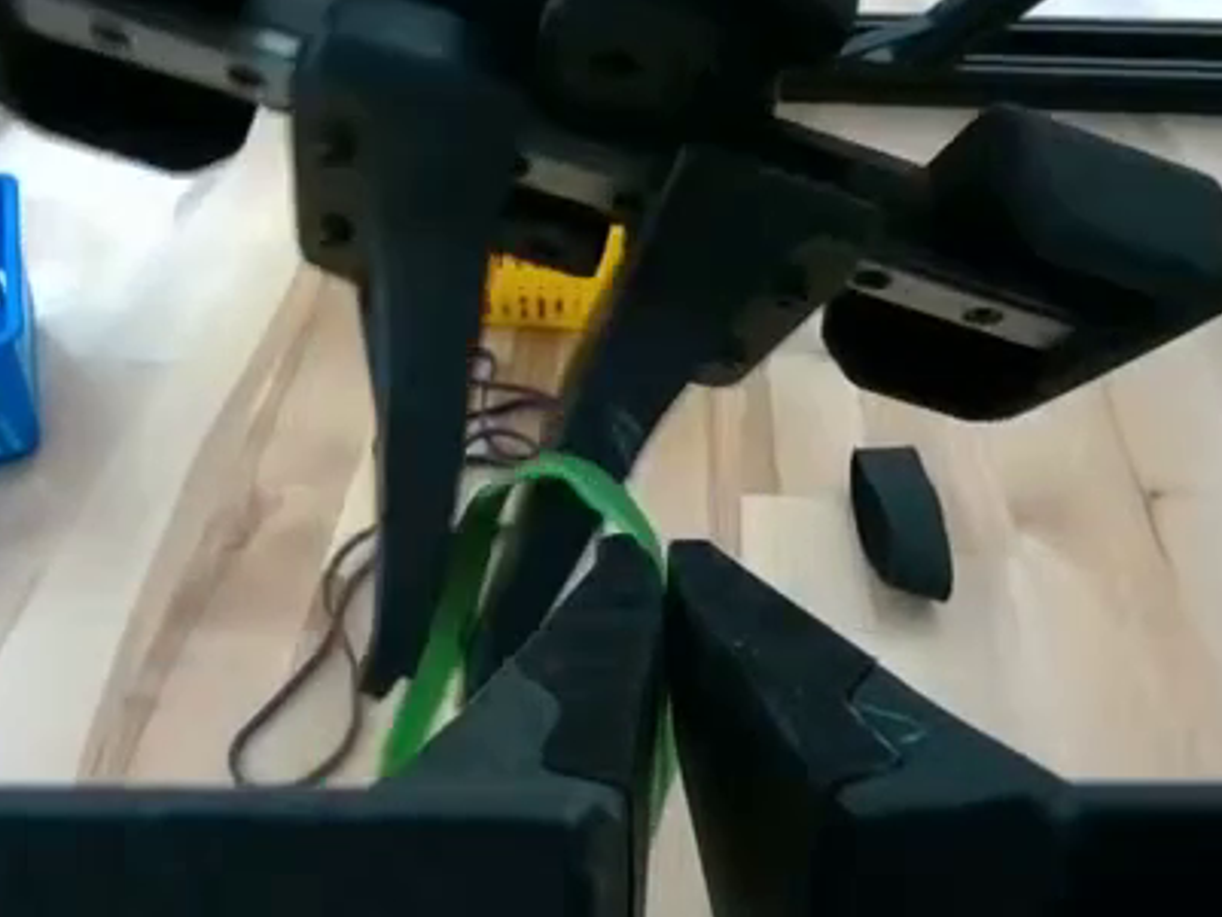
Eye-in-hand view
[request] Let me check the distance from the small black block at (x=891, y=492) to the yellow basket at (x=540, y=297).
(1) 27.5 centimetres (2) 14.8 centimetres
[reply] 2
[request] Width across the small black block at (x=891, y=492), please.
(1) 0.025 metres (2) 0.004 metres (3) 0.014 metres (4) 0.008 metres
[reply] 1
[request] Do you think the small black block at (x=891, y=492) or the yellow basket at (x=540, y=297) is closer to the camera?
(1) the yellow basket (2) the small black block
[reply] 2
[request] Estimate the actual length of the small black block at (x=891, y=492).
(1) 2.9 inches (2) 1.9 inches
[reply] 2
